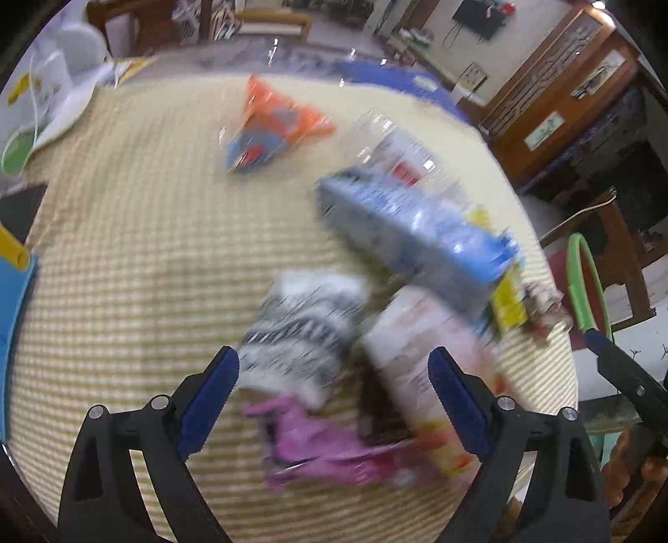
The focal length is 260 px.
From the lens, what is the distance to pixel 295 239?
191mm

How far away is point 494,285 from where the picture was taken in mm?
135

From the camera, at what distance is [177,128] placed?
19.2 centimetres

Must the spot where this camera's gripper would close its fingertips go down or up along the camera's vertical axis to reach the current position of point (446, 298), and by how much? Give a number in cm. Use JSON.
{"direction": "up", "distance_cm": 2.4}

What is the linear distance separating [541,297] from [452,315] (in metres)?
0.187

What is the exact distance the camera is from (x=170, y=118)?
194 millimetres

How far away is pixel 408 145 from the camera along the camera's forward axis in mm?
217

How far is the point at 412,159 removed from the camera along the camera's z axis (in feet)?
0.728

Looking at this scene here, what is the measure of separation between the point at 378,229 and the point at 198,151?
0.176 meters

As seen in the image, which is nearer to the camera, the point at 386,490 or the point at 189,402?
the point at 189,402

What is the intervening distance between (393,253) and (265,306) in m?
0.092

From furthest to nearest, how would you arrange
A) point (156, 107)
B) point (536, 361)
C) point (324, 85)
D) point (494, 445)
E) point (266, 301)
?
point (324, 85), point (536, 361), point (156, 107), point (266, 301), point (494, 445)

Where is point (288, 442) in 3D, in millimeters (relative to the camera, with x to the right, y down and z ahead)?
(-26, 91, 123)

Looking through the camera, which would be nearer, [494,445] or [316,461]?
[494,445]

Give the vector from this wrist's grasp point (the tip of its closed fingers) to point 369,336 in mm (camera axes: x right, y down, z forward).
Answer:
(20, -4, 13)

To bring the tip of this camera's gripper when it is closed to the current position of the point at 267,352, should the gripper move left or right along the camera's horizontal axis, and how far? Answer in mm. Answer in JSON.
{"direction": "left", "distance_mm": 36}

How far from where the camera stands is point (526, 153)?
1618 millimetres

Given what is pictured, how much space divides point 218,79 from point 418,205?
0.314 m

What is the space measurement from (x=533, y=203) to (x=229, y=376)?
3.082m

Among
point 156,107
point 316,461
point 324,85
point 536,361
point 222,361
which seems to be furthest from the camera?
point 324,85

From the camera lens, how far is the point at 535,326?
0.818ft

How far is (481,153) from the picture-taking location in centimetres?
36.7

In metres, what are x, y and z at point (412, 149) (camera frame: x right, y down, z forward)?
(0.076, -0.127, 0.217)

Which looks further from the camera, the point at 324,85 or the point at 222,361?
the point at 324,85

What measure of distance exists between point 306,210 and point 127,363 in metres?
0.178

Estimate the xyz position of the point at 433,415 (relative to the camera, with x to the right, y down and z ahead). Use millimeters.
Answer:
(54, 73, 119)

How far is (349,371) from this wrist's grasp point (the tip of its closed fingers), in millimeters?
45
